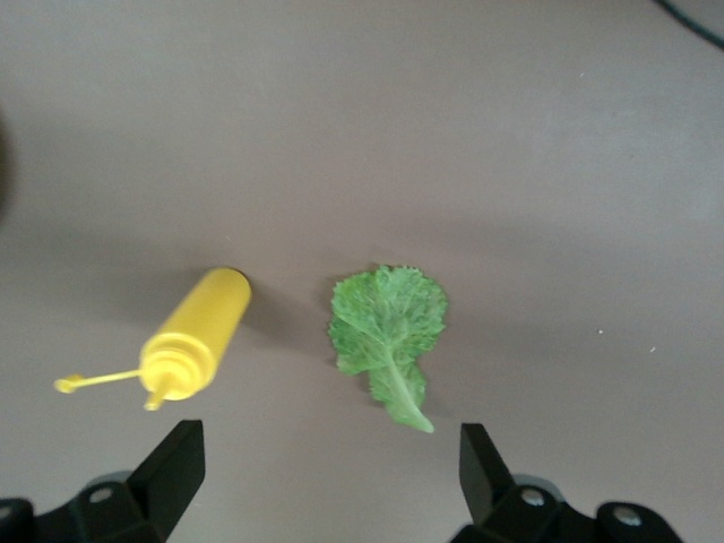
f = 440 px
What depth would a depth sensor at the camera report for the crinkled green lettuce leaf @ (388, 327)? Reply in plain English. From where the picture was taken, the crinkled green lettuce leaf @ (388, 327) is about 41.0cm away.
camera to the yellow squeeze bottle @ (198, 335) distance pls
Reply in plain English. The distance between the lens and the yellow squeeze bottle @ (198, 335) is 28.7cm.
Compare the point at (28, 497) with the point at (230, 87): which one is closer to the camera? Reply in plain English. Between the point at (230, 87) and the point at (28, 497), the nearer to the camera turns out to be the point at (230, 87).
